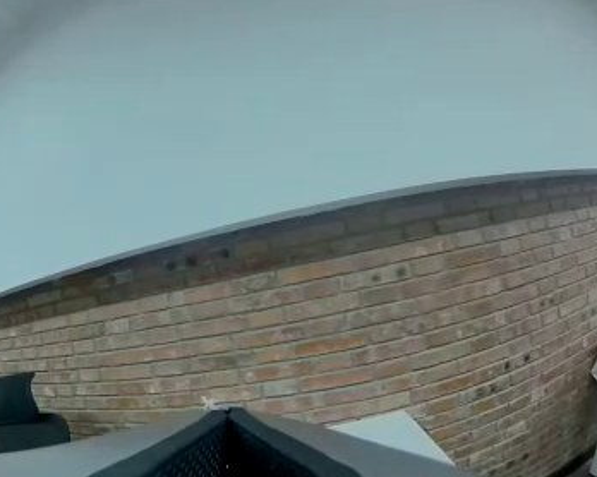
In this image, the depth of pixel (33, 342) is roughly 68.5 cm.
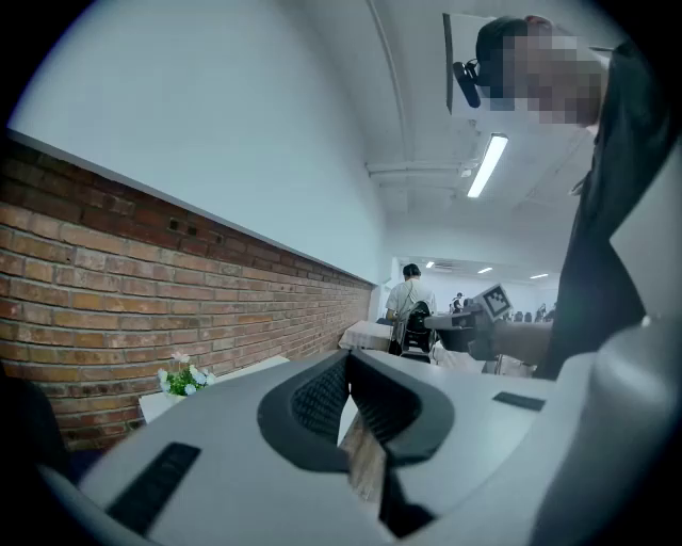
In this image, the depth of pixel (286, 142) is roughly 65.6 cm.
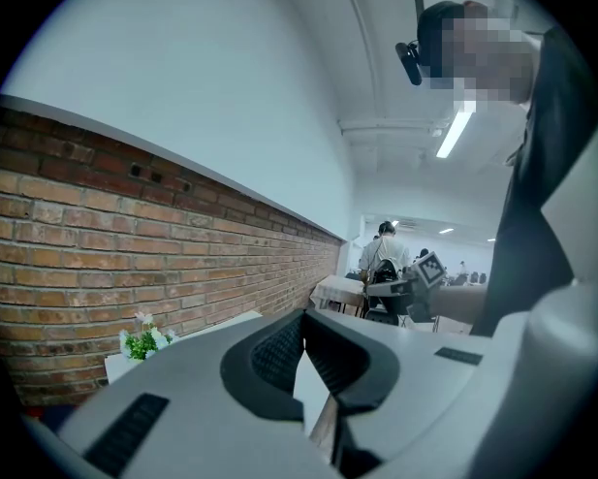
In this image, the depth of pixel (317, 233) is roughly 176.2 cm.
